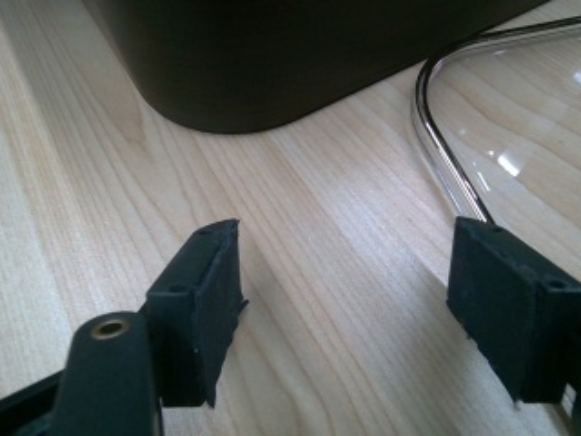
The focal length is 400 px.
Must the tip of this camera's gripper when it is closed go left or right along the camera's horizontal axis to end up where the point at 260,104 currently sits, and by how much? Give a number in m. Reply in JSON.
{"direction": "left", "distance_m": 0.024}

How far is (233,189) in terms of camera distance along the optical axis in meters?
0.126

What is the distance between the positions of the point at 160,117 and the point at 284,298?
8.3 cm

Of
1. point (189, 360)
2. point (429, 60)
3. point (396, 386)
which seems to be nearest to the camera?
point (189, 360)

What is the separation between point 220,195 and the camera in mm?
126

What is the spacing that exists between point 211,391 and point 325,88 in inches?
4.04

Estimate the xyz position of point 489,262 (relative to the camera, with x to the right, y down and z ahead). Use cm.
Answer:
(3.7, 0.8, 7.2)

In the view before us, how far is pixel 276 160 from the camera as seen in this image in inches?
5.18

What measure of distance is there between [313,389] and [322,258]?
0.035 metres

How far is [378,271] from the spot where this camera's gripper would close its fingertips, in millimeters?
13

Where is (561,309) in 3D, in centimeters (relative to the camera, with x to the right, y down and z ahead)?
(4.2, 1.4, 5.9)

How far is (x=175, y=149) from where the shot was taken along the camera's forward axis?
0.448ft

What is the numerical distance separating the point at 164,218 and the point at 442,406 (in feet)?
0.300

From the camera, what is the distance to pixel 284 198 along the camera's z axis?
12.3cm

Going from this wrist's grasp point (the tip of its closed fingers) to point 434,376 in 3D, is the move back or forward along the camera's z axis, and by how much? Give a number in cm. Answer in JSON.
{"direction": "back", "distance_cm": 1.8}

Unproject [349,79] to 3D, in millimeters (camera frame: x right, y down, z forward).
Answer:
(21, -49, 137)

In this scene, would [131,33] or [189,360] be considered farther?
[131,33]

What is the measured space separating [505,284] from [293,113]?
0.091 meters

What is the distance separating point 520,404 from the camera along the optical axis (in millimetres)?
89

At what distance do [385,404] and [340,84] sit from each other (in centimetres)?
10.1

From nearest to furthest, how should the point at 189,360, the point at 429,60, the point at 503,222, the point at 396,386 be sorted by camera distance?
the point at 189,360, the point at 396,386, the point at 503,222, the point at 429,60

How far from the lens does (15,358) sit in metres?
0.103

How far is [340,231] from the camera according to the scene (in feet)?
0.381

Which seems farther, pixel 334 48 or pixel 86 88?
pixel 86 88

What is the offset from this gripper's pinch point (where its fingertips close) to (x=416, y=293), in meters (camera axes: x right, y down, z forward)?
(0.019, 0.014, -0.007)

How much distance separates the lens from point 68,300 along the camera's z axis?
11.0 centimetres

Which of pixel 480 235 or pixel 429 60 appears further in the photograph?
pixel 429 60
